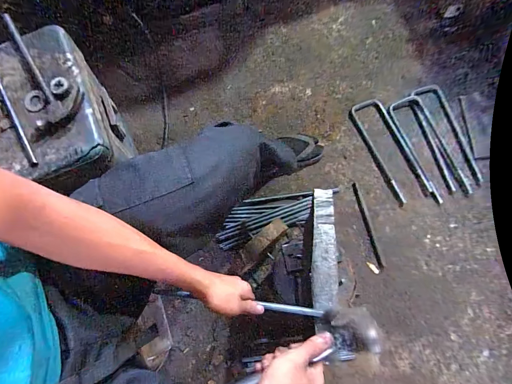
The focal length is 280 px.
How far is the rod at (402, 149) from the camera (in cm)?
91.7
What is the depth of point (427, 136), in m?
0.914
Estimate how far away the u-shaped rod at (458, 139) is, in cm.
92.3
